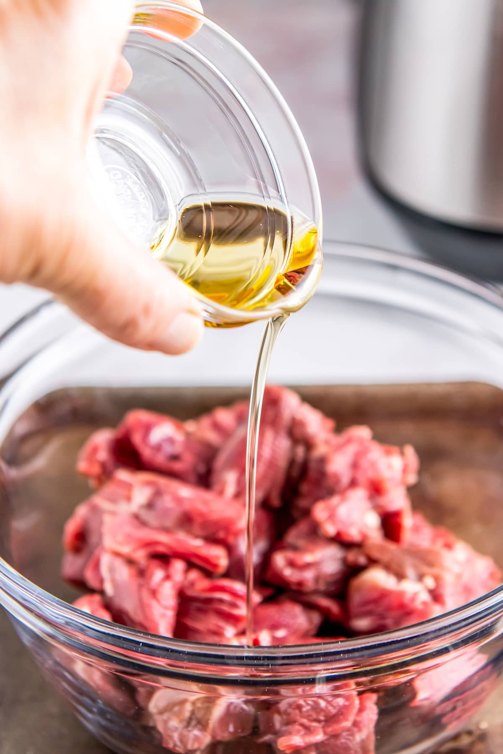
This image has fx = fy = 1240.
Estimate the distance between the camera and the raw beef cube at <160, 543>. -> The camera is 17.0in from the raw beef cube at <160, 543>.
